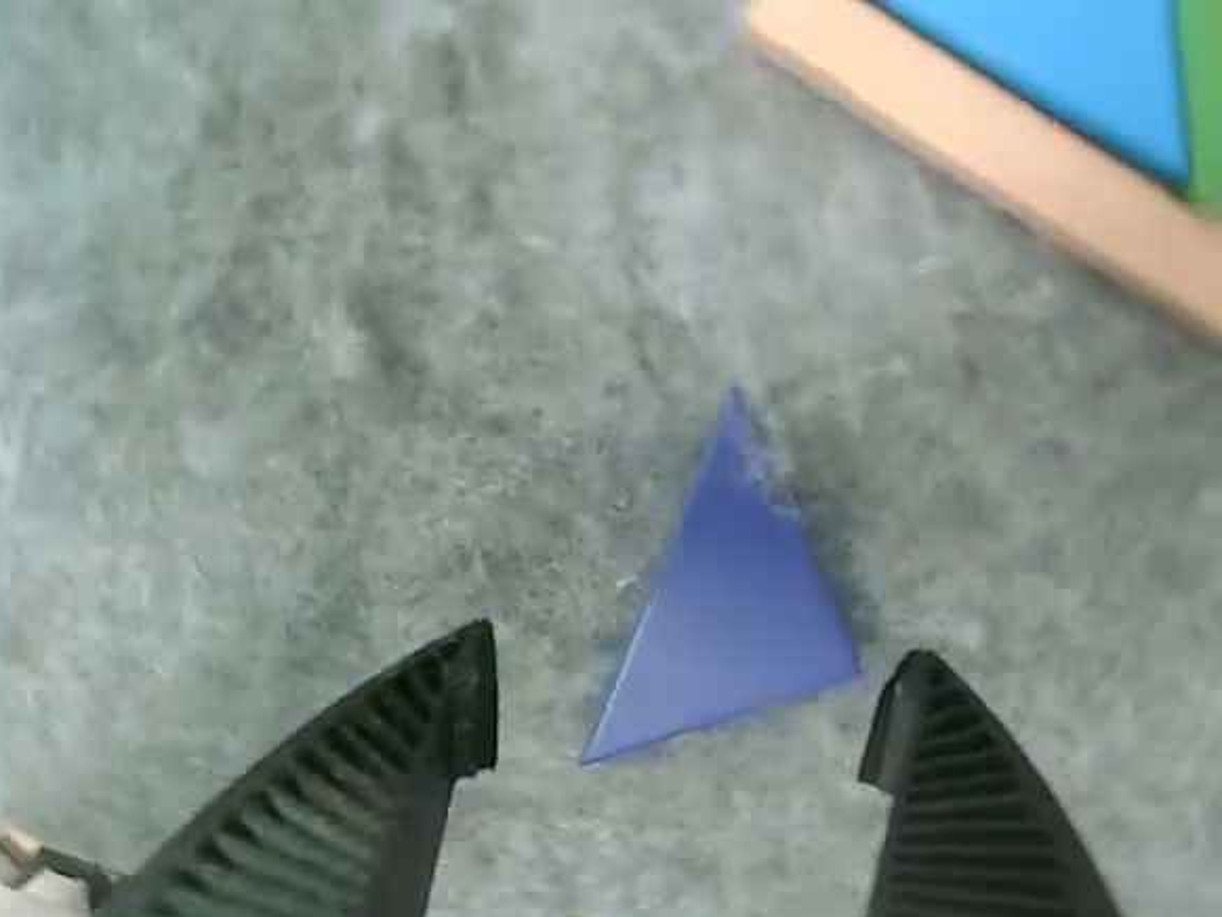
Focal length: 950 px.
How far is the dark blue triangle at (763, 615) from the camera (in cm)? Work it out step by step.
Real size ~ 3.4 cm
Endpoints: (652, 572), (854, 650)
Apparent size = sqrt((854 - 652)**2 + (650 - 572)**2) = 217 px
Depth = focal length * real size / apparent size = 950 * 3.4 / 217 = 14.9 cm
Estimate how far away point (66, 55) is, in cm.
15.8
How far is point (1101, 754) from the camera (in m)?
0.147
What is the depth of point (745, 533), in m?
0.151
